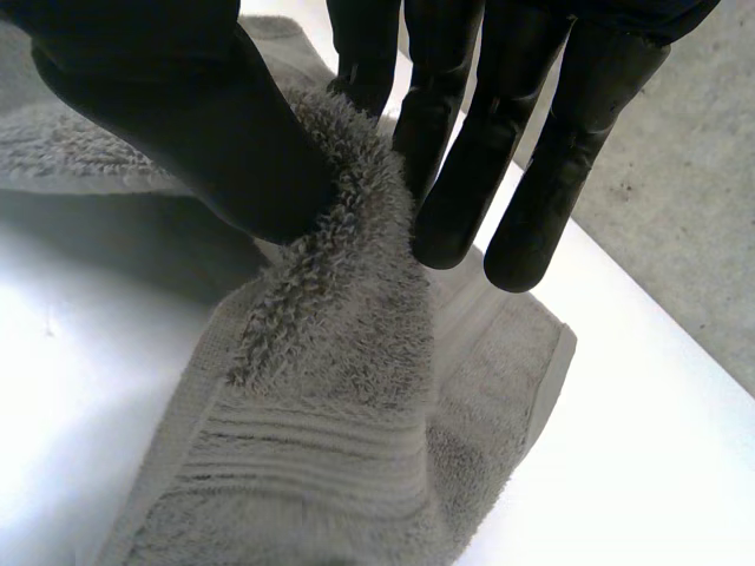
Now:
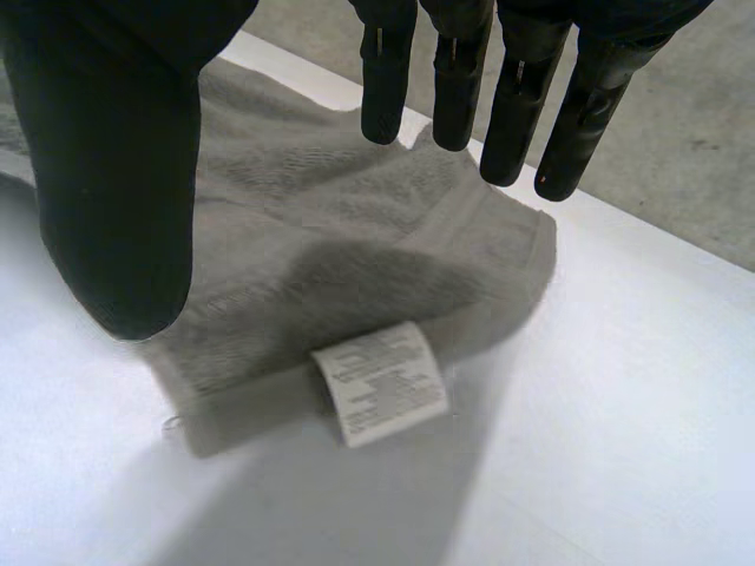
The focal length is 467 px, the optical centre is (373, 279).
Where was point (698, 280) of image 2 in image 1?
[726, 430]
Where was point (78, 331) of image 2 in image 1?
[137, 346]
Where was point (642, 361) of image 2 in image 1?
[620, 508]
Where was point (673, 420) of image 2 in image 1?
out of view
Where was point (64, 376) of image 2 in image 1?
[115, 387]
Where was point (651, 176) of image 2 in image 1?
[722, 304]
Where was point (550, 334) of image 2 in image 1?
[540, 454]
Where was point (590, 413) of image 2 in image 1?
[543, 549]
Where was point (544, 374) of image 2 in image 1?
[516, 496]
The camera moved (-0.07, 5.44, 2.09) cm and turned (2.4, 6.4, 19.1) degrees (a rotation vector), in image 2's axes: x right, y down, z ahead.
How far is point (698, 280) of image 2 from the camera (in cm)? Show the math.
Same point in image 1: (726, 430)
Lens distortion: small
With the camera's turn undone = (726, 430) rotated by (-2.4, -6.4, -19.1) degrees = (683, 331)
Disparity in y = 331 - 280 = 51 px
Pixels from centre = 331 - 279 = 52 px
Depth = (focal length · move down - pixels from centre · move ahead) / disparity = (467 · 5.44 - 52 · 2.09) / 51 = (2540.48 - 108.68) / 51 = 2431.8 / 51 = 47.7 cm
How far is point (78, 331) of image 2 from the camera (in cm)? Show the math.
Same point in image 1: (137, 346)
Lens distortion: small
With the camera's turn undone = (137, 346) rotated by (-2.4, -6.4, -19.1) degrees = (107, 459)
Disparity in y = 459 - 331 = 128 px
Pixels from centre = 459 - 279 = 180 px
Depth = (focal length · move down - pixels from centre · move ahead) / disparity = (467 · 5.44 - 180 · 2.09) / 128 = (2540.48 - 376.2) / 128 = 2164.28 / 128 = 16.9 cm
